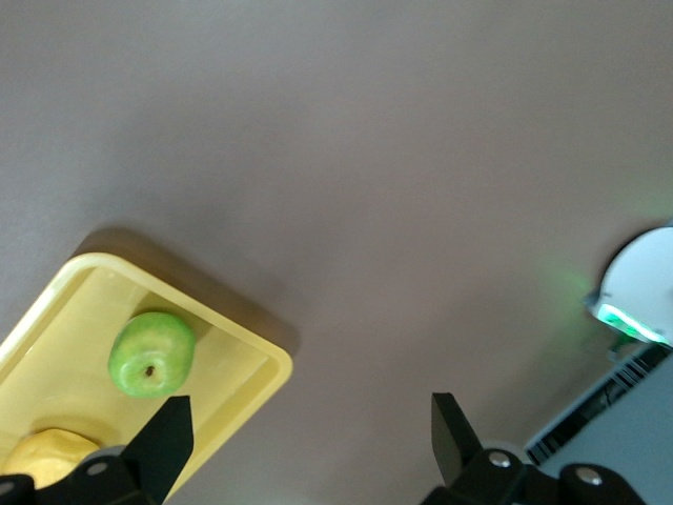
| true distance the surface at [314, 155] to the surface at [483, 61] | 188 mm |
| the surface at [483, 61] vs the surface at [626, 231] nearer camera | the surface at [483, 61] |
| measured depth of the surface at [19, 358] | 405 mm |
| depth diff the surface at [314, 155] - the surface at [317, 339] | -108 mm |
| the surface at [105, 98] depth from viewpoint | 331 mm |
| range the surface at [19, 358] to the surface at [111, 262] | 158 mm |
